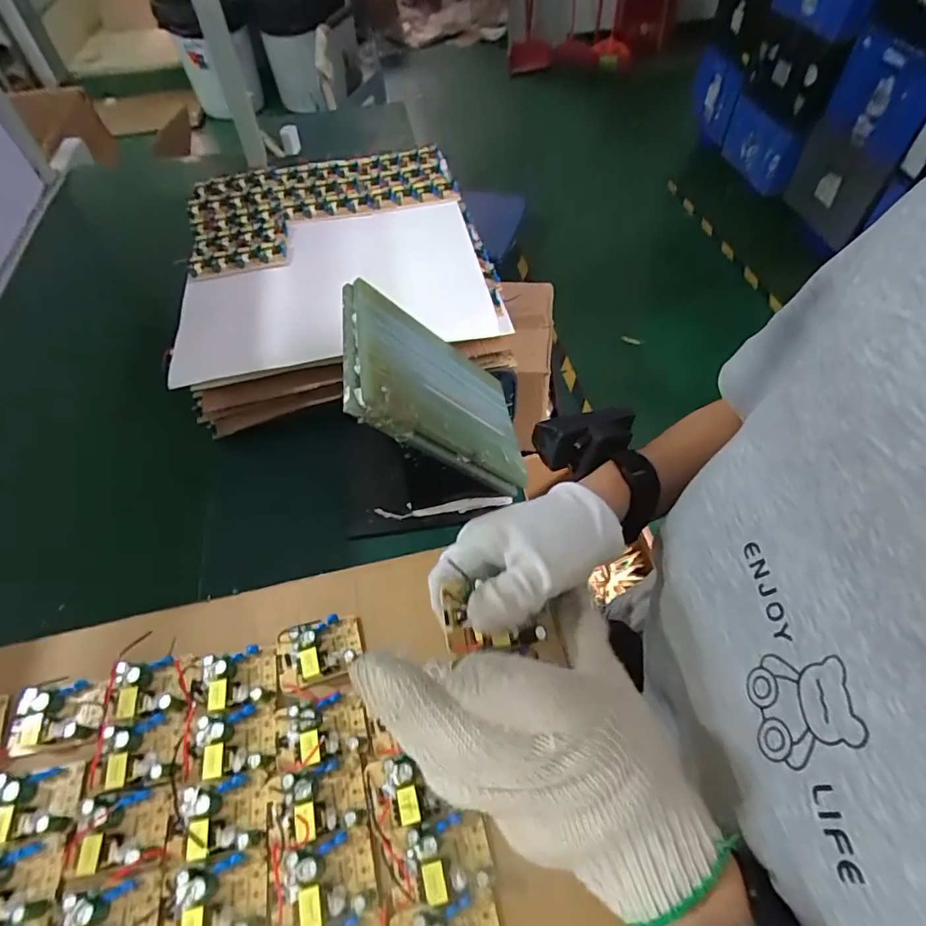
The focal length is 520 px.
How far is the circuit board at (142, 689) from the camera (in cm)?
31.3
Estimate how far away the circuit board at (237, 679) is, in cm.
31.5
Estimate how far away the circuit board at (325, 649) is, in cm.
32.4
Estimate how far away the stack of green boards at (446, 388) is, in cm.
58.6
